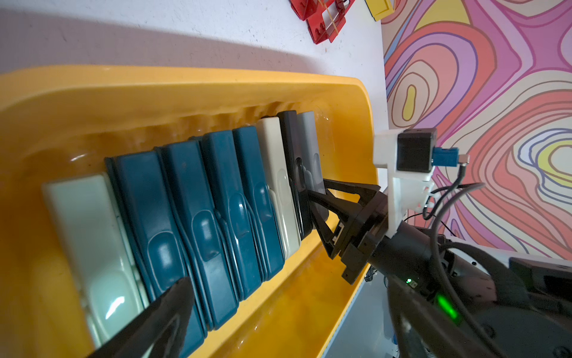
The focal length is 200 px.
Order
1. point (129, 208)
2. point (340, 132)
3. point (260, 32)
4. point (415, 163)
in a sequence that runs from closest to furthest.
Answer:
point (129, 208), point (415, 163), point (260, 32), point (340, 132)

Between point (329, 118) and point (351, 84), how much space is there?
79mm

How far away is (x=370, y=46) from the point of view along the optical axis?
1.537 feet

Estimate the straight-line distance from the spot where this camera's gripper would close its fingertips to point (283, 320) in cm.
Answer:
16.3

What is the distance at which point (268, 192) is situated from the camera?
0.20 meters

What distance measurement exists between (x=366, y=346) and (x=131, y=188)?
1.931ft

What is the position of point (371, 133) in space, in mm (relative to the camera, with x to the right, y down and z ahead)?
(123, -59, 291)

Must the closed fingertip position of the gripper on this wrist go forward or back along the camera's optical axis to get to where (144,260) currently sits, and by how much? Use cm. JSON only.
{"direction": "forward", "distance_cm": 2.5}

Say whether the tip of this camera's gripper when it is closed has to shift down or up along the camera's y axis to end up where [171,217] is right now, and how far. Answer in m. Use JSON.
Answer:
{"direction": "up", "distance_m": 0.026}

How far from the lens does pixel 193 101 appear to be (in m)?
0.13

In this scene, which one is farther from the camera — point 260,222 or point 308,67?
point 308,67

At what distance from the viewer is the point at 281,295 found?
24.8 centimetres

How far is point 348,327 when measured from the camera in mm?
398

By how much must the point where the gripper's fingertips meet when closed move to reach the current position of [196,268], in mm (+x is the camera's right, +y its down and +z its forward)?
(-65, 11, 48)

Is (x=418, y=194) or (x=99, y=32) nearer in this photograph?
(x=99, y=32)

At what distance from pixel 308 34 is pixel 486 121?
0.51 metres

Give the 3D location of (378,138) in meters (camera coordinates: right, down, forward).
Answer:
(0.087, -0.033, 0.189)

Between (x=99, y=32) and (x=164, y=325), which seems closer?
(x=164, y=325)

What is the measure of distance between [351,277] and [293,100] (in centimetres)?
18.9

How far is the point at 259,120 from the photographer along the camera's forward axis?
187mm

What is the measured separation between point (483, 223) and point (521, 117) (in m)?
0.27

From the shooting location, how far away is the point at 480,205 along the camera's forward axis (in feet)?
1.82

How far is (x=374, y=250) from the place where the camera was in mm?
189

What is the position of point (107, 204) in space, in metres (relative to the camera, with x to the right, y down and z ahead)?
(-0.094, 0.014, 0.104)

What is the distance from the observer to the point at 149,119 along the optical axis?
0.14 meters

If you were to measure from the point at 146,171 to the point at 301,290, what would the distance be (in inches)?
8.64

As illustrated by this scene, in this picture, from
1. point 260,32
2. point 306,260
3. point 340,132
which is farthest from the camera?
point 340,132
